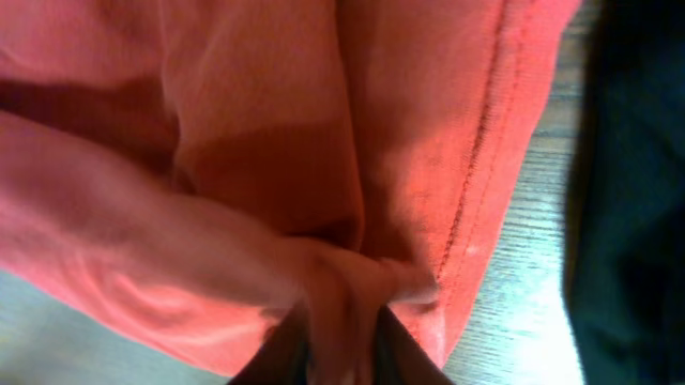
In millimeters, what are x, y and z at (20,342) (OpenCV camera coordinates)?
(-230, 109, 249)

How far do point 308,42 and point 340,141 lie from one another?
0.031 meters

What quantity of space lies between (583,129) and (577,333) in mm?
69

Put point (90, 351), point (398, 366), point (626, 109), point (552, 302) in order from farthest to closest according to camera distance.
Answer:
point (90, 351) > point (552, 302) > point (626, 109) > point (398, 366)

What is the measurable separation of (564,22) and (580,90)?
0.018m

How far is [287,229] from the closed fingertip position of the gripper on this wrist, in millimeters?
40

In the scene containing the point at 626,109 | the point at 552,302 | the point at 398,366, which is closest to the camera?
the point at 398,366

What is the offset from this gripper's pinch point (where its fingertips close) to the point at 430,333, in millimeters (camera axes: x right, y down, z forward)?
(34, 18, 35)

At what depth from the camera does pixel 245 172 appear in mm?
121

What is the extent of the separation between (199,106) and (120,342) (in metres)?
0.174

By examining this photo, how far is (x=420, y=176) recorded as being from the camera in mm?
111

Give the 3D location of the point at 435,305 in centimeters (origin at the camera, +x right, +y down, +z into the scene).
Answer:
(3.4, 4.1, 12.5)

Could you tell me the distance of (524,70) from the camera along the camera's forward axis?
9.4cm

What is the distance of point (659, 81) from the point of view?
77 millimetres

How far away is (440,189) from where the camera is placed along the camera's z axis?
11.2cm

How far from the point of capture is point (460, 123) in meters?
0.103

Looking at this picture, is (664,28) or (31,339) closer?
(664,28)

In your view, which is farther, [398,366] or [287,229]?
[287,229]

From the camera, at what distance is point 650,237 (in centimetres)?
9.1

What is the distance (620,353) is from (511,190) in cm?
6.2

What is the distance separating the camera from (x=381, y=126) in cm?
10.7

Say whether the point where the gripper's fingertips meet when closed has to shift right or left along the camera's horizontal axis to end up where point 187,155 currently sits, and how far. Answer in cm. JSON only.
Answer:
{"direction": "left", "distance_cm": 5.4}

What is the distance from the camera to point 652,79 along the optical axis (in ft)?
0.256

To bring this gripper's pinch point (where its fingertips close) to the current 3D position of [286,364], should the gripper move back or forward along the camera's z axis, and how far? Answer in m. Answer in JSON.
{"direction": "back", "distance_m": 0.032}

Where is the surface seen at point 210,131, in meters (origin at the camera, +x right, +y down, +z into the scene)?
(-0.044, -0.021, 0.118)

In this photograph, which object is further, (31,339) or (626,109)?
(31,339)
